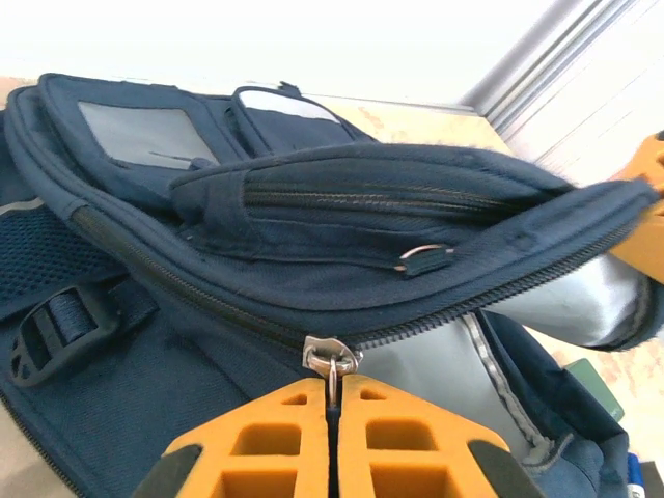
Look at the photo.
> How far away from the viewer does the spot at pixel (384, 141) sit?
55.7 centimetres, roughly.
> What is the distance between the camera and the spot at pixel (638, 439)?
46.5 centimetres from the camera.
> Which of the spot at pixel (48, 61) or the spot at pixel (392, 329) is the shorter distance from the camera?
The spot at pixel (392, 329) is the nearer one.
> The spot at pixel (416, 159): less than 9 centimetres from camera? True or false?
false
